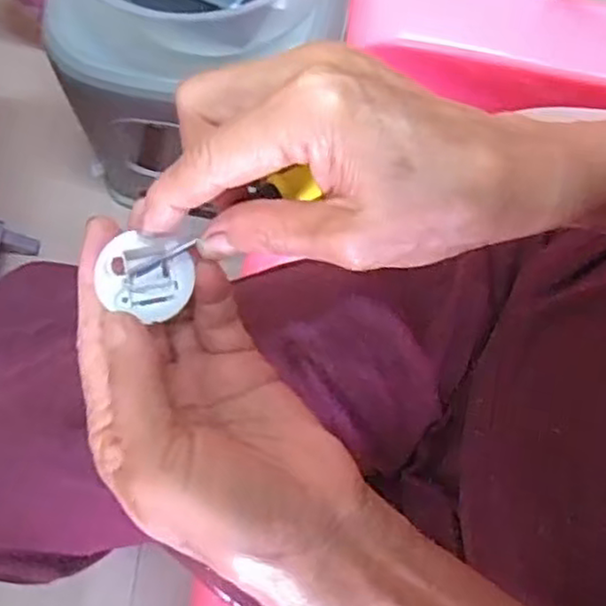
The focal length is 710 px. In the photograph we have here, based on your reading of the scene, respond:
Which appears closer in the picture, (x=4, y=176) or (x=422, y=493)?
(x=422, y=493)

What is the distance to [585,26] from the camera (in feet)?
1.20

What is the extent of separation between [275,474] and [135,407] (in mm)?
49

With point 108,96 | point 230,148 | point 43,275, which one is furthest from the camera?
point 108,96

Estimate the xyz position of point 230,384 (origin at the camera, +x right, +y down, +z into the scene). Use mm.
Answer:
(-26, 29, 268)

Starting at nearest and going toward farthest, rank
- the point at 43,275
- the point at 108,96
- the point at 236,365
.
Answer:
1. the point at 236,365
2. the point at 43,275
3. the point at 108,96

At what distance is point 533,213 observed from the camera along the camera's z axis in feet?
0.73

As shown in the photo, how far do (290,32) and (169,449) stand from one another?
0.45 metres

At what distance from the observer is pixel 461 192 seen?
211 mm

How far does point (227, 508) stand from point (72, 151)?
80.1cm

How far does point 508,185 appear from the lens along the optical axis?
216 mm

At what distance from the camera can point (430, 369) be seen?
0.37 m

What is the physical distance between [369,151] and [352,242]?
0.03 meters

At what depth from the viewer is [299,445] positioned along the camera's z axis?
0.24 m

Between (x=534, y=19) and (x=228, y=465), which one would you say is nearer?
(x=228, y=465)

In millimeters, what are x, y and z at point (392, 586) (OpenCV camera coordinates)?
(30, 92, 239)

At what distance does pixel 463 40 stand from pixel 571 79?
6.2cm

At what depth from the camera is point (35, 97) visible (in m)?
0.94

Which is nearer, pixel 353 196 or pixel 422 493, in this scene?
pixel 353 196

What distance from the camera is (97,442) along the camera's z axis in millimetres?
246

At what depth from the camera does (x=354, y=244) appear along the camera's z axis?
21.7cm

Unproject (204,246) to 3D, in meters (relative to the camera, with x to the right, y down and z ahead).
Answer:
(-0.033, -0.020, 0.242)

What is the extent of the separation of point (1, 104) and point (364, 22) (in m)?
0.73
